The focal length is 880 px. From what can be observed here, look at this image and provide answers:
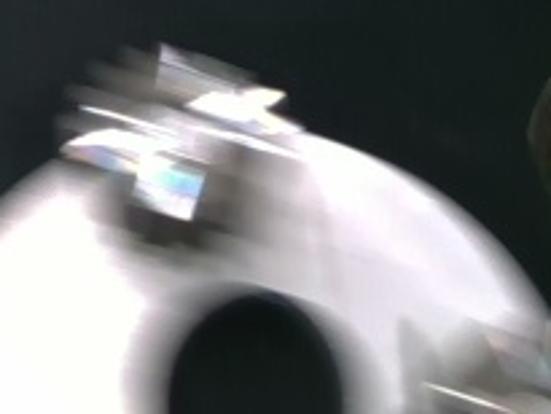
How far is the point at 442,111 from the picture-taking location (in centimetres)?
24.6

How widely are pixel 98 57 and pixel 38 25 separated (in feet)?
0.066

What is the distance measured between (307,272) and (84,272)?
0.052 meters

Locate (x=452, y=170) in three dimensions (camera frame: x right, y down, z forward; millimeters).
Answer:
(45, -10, 238)

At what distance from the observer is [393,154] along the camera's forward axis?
23.7 centimetres

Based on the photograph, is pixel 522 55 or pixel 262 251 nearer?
pixel 262 251

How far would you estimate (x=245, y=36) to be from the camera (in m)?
0.245

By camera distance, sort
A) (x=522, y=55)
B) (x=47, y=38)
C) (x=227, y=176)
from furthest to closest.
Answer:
1. (x=522, y=55)
2. (x=47, y=38)
3. (x=227, y=176)

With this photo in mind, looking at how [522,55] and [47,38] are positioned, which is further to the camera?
[522,55]

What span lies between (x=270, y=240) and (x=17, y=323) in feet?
0.202

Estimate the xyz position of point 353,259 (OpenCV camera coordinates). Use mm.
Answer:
(17, 12, 211)

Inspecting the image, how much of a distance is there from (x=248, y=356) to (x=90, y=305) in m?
0.038

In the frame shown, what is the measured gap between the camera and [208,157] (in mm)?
185

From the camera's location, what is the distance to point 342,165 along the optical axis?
22.0 cm

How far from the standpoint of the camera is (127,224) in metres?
0.207

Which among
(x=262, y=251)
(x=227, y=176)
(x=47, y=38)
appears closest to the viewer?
(x=227, y=176)

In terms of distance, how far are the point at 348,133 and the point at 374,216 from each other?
0.101ft

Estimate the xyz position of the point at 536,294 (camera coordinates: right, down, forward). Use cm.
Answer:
(6.1, 2.0, 22.7)

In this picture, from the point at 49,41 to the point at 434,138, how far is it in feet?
0.352

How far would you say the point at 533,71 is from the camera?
25.7 cm

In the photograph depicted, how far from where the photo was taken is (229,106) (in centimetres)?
19.2

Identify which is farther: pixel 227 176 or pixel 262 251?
pixel 262 251

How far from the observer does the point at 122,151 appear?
0.224 meters
